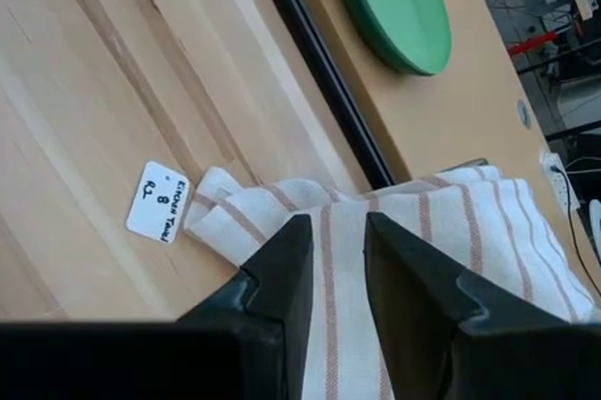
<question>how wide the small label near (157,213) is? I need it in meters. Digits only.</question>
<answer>0.034</answer>
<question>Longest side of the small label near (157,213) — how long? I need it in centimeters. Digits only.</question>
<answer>4.8</answer>
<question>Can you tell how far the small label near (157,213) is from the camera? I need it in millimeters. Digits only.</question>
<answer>285</answer>
